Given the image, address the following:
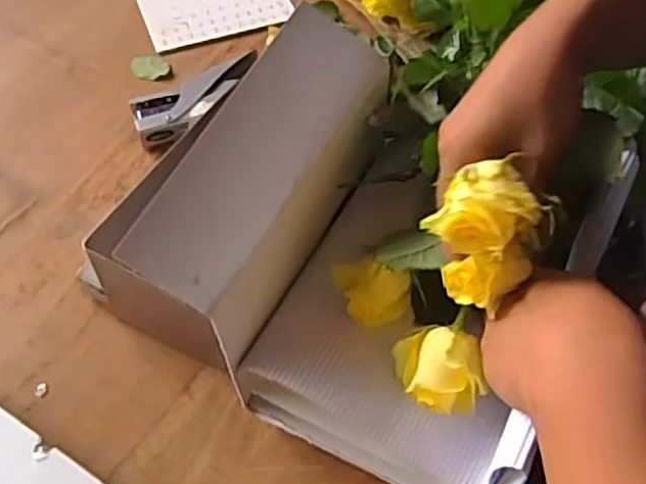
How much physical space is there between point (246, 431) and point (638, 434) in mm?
290

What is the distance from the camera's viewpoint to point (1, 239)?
1.834 feet

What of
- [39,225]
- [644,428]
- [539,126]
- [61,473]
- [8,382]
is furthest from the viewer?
[39,225]

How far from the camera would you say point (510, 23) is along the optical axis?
47.2 centimetres

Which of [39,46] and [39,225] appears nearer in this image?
[39,225]

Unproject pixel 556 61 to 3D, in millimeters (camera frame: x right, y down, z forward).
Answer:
(113, -87, 324)

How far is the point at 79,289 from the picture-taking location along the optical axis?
0.523 m

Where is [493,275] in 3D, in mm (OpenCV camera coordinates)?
(81, 16, 317)

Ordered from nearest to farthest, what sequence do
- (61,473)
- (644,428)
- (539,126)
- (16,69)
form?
1. (644,428)
2. (539,126)
3. (61,473)
4. (16,69)

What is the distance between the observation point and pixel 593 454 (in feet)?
0.777

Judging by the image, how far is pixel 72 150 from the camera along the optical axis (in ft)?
2.046

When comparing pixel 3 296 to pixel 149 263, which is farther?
pixel 3 296

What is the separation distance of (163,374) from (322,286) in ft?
0.466

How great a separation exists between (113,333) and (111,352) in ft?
0.052

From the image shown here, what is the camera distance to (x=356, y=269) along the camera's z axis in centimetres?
39.6

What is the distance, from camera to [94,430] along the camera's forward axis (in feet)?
1.517

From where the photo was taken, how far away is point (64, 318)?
512mm

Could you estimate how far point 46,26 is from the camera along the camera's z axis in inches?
29.17

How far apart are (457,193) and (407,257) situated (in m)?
0.078

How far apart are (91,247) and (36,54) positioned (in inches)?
13.90

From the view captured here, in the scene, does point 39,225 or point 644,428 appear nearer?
point 644,428

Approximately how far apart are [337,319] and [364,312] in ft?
0.179

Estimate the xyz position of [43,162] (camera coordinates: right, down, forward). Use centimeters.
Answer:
(-25.5, -7.2, 61.1)
